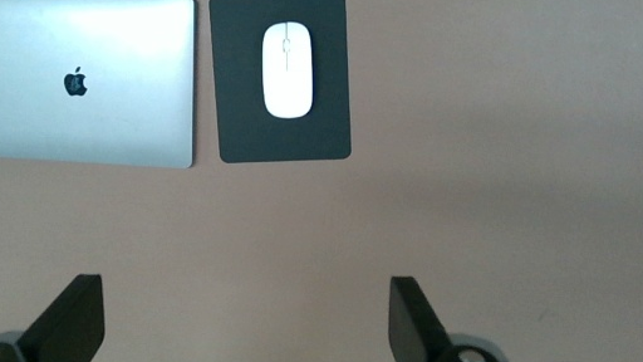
Q: Identify whether the mouse is left or right of the gripper in the image.
A: The lateral correction needed for the mouse is to the right.
Q: Need depth of the mouse from the camera.
A: The estimated depth of the mouse from the camera is 22.7 inches.
Q: Up or down from the gripper's aim in the wrist cam: how far to the mouse?
A: To line the gripper up with the mouse in its own frame, it must move 4.6 inches up.
